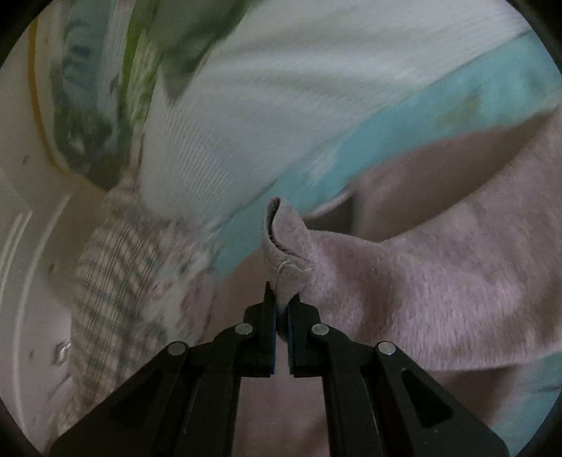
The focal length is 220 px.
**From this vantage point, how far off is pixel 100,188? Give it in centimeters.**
About 111.0 cm.

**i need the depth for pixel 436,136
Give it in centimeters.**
About 18.5 cm.

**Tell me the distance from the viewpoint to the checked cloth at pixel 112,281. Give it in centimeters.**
About 55.7 cm.

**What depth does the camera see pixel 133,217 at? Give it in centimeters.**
About 70.3 cm.

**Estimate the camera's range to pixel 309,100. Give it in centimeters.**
About 30.1 cm.

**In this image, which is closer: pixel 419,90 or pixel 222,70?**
Pixel 419,90.

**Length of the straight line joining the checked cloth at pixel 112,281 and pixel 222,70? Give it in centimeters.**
About 69.5 cm.

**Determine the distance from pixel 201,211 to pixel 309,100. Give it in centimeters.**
About 47.4 cm.

